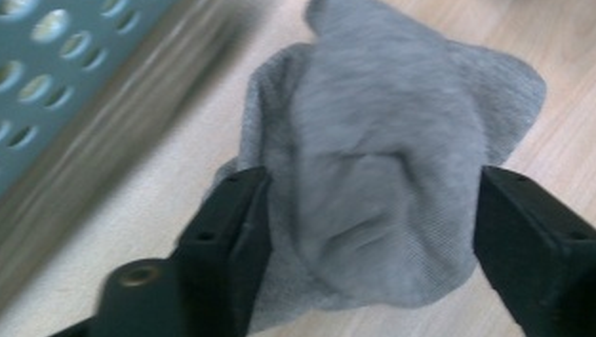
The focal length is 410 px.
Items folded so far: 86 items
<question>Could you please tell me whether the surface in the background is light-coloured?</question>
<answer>Yes, it is.</answer>
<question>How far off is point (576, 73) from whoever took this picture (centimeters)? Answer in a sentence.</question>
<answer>Point (576, 73) is at a depth of 17.8 centimetres.</answer>
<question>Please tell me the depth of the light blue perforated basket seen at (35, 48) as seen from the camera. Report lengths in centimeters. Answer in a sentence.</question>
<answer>The image puts the light blue perforated basket seen at (35, 48) at a depth of 9.6 centimetres.</answer>
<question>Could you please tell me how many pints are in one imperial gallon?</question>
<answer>Eight pints.</answer>
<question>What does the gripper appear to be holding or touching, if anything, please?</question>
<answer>A crumpled grey cloth.</answer>
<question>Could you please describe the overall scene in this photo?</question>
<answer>A crumpled piece of grey fabric sits above a light wood-look surface, between two black gripper fingers. Part of a blue object with rows of holes and a pale rim is visible at the upper left. The image is somewhat blurry.</answer>
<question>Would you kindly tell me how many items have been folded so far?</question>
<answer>So far, 86 items have been folded.</answer>
